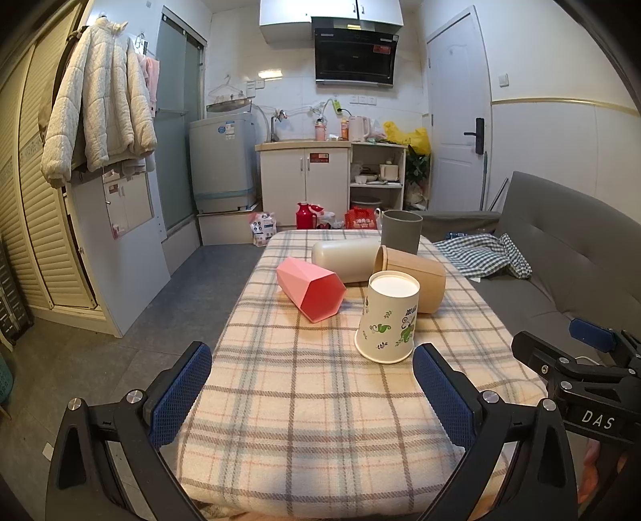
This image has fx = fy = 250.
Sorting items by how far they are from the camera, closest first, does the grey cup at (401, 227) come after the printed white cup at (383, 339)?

Yes.

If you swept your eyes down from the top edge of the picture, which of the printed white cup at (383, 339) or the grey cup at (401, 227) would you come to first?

The grey cup.

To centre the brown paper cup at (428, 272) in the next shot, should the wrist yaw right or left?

Right.

